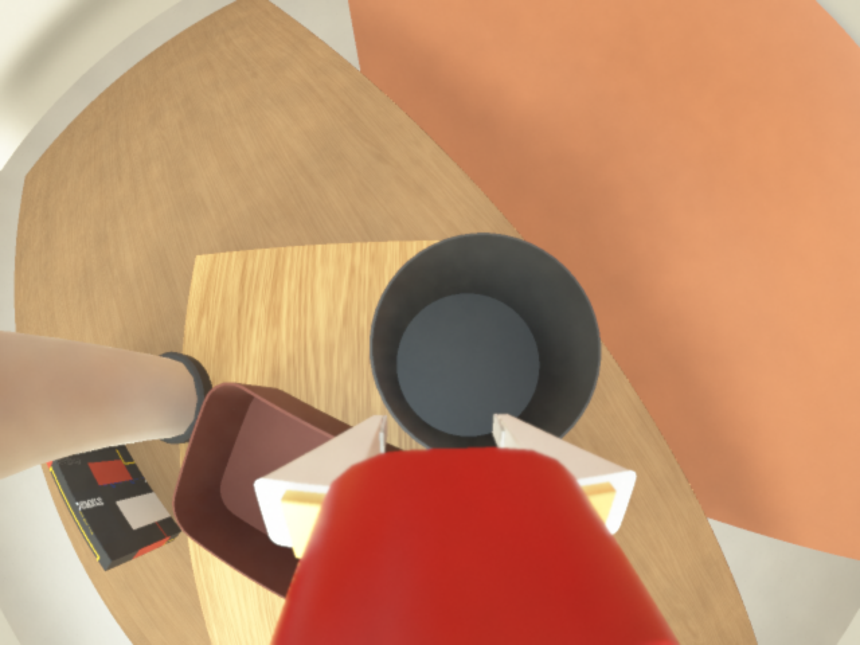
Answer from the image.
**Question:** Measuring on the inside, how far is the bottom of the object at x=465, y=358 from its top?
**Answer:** about 103 millimeters

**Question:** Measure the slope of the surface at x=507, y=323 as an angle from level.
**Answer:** about 0°

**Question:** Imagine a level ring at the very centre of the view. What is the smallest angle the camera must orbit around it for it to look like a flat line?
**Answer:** about 77°

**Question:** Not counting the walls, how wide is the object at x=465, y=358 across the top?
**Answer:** about 132 millimeters

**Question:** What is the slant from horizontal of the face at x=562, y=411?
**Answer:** about 88°

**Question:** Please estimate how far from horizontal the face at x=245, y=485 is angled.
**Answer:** about 0°

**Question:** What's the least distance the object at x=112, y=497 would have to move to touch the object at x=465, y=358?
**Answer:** about 275 millimeters

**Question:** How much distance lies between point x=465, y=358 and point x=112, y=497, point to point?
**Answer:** about 364 millimeters

